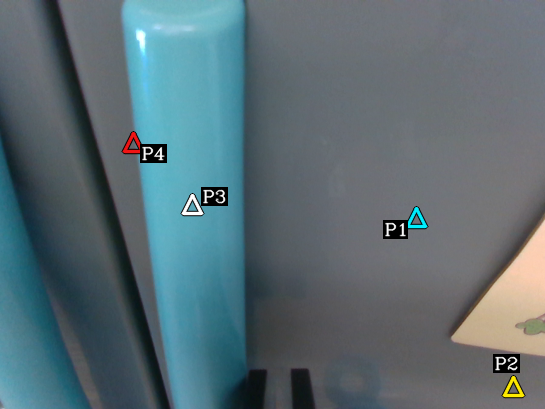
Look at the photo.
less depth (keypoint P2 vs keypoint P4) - Keypoint P4.
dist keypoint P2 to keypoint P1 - 8.1 cm.
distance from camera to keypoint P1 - 12.3 cm.
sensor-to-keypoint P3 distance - 10.0 cm.
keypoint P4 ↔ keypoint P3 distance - 2.5 cm.
